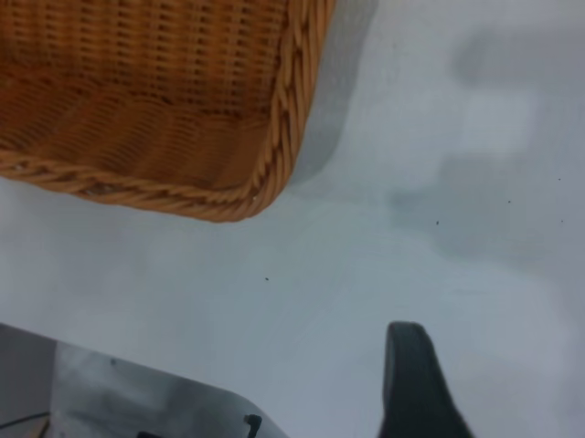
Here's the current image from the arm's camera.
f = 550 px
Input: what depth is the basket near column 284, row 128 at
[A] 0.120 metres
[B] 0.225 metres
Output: B
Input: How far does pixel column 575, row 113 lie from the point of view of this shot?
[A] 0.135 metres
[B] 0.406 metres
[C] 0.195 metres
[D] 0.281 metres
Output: D
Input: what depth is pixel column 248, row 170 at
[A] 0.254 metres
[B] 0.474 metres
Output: A
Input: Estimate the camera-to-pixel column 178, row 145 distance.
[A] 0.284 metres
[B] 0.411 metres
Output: A
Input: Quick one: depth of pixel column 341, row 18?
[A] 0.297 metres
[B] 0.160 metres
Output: A
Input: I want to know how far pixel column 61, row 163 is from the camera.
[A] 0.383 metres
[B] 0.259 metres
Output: B
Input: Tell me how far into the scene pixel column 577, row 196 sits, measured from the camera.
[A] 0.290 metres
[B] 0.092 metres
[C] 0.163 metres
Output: A
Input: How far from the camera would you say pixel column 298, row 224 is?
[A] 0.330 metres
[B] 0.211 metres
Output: A
